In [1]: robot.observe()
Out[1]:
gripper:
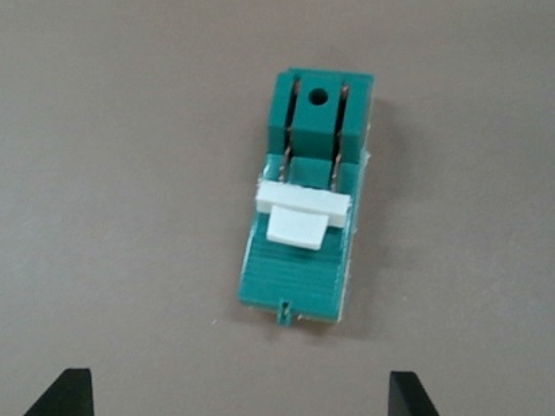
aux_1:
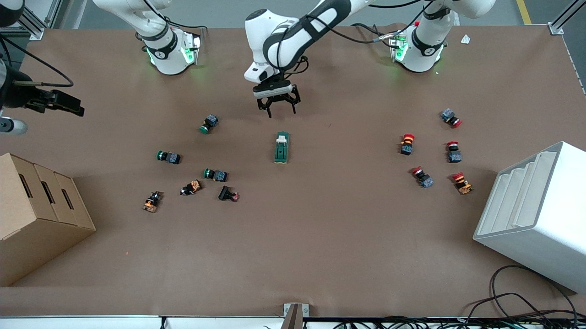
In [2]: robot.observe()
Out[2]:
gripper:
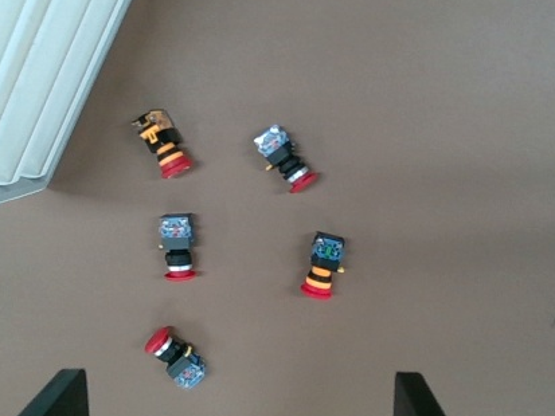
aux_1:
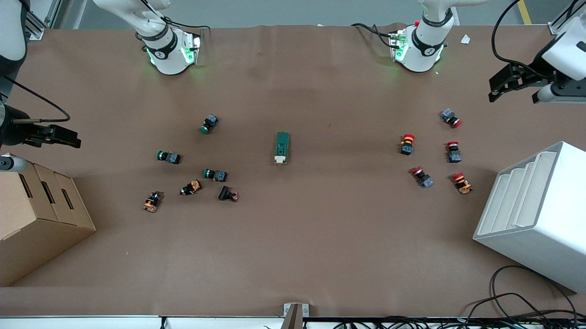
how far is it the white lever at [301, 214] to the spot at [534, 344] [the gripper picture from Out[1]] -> 11.8 cm.
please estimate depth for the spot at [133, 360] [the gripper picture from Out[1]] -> 24.6 cm.
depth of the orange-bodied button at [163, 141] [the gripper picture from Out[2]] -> 58.8 cm.
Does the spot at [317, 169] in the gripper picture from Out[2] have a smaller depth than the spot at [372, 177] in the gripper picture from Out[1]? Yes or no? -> No.
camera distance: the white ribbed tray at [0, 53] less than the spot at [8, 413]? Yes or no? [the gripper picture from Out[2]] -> Yes.
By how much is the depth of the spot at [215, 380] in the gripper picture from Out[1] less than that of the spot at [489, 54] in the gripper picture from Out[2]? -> 35.5 cm.
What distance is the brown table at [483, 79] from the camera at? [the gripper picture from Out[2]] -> 59.9 cm.
